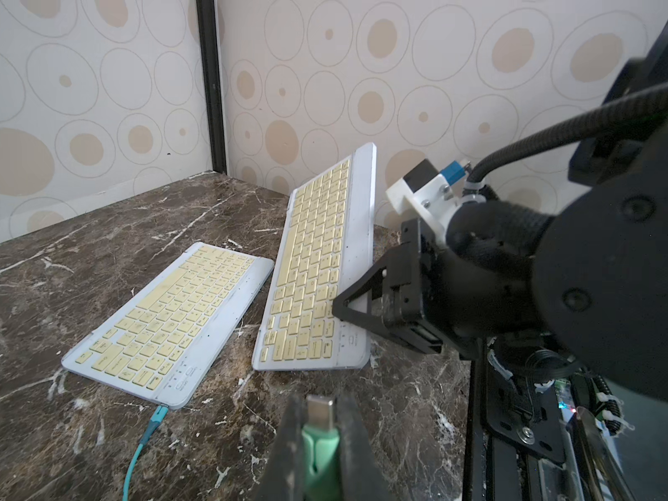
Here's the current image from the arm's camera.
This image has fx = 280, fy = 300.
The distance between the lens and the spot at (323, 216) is 34.2 cm.
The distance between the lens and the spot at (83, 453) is 22.6 cm.
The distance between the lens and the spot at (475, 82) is 51.5 cm.
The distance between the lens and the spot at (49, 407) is 25.0 cm.
